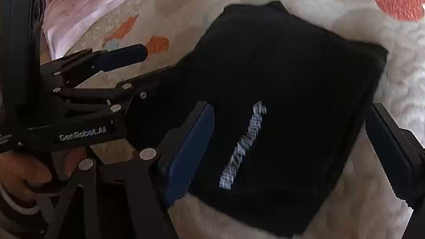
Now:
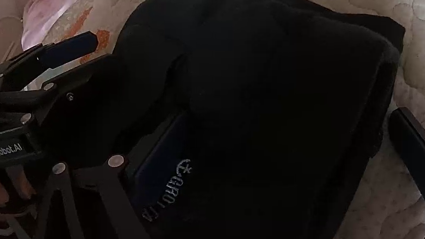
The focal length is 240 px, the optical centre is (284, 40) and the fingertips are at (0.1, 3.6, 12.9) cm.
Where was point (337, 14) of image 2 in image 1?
[348, 40]
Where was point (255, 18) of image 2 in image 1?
[305, 39]
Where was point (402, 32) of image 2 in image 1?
[386, 53]
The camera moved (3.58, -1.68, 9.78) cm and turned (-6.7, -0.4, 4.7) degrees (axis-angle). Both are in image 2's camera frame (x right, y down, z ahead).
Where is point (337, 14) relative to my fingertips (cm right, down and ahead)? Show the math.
In image 1: (348, 40)
Lens distortion: too large to triangulate
Estimated depth ≈ 14.5 cm
Right of the camera = (x - centre x) × depth / focal length = (337 - 284) × 14.5 / 240 = 3.2 cm
Down from the camera = (y - centre y) × depth / focal length = (14 - 40) × 14.5 / 240 = -1.6 cm
From the fingertips = (right, down, depth) - fingertips = (3.2, -1.6, 14.5) - (0.1, 3.6, 12.9) = (3.1, -5.2, 1.6) cm
Between the fingers? no
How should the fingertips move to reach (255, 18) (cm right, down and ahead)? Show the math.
In image 1: (305, 39)
Lens distortion: small
Corrected for the turn = (305, 39) rotated by (6.7, 0.4, -4.7) degrees = (306, 9)
Parallax in x = 306 - 255 = 51 px
Pixels from centre = 306 - 284 = 22 px
Depth = (focal length × move right - pixels from centre × move ahead) / parallax = (240 × 3.58 - 22 × 9.78) / 51 = (859.2 - 215.16) / 51 = 644.04 / 51 = 12.6 cm
Right of the camera = (x - centre x) × depth / focal length = (255 - 284) × 12.6 / 240 = -1.5 cm
Down from the camera = (y - centre y) × depth / focal length = (18 - 40) × 12.6 / 240 = -1.2 cm
From the fingertips = (right, down, depth) - fingertips = (-1.5, -1.2, 12.6) - (0.1, 3.6, 12.9) = (-1.6, -4.8, -0.3) cm
Between the fingers? no
